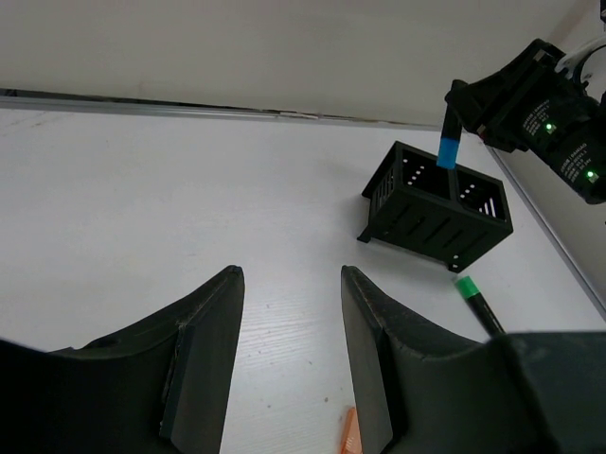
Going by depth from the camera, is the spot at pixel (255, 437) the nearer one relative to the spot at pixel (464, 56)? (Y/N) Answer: Y
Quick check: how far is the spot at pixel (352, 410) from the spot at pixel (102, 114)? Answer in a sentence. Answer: The distance separating the spot at pixel (352, 410) and the spot at pixel (102, 114) is roughly 57.0 cm.
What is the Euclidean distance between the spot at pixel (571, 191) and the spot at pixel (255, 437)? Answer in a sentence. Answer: The 3D distance between the spot at pixel (571, 191) and the spot at pixel (255, 437) comes to 78.2 cm.
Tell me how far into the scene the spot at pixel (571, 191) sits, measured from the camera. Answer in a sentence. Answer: Measured from the camera, the spot at pixel (571, 191) is 77.1 cm away.
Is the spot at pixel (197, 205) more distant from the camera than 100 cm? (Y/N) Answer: N
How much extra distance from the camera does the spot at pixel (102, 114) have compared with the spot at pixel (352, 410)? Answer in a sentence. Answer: The additional distance from the camera to the spot at pixel (102, 114), beyond the spot at pixel (352, 410), is 14.6 cm.
